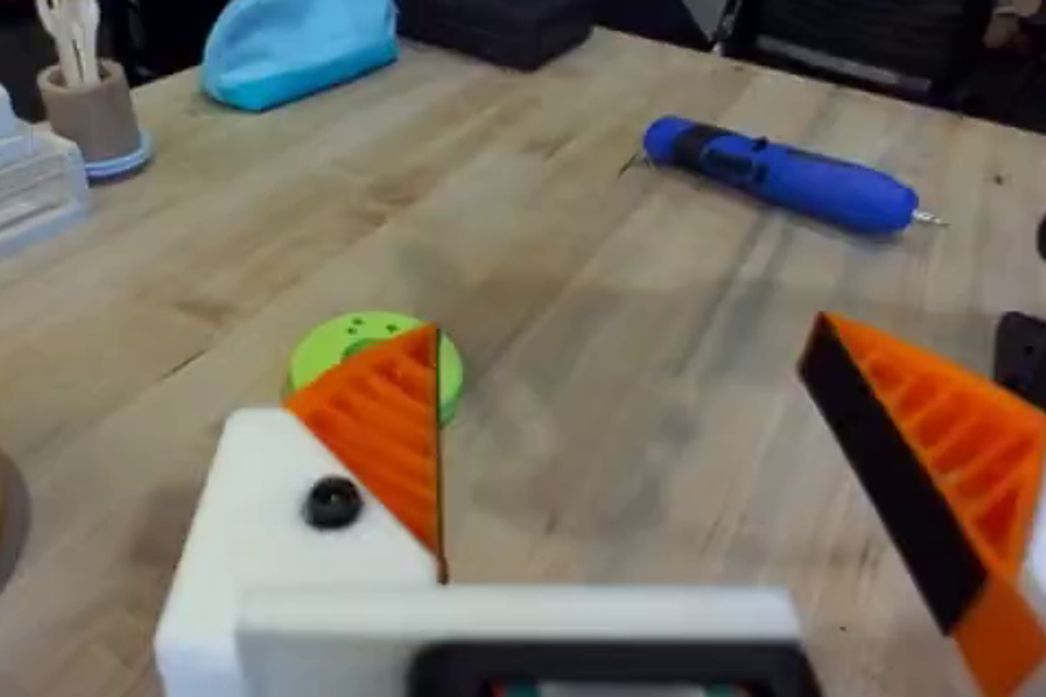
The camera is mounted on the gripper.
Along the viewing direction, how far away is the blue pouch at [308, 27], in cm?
71.9 centimeters from the camera.
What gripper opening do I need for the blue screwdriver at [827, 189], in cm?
4.1 centimeters wide.
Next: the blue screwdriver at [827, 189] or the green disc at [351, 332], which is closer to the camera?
Pretty sure it's the green disc.
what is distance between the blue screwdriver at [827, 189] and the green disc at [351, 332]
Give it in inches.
roughly 14.7 inches
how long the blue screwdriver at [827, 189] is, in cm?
I'd put the blue screwdriver at [827, 189] at 23.1 centimeters.
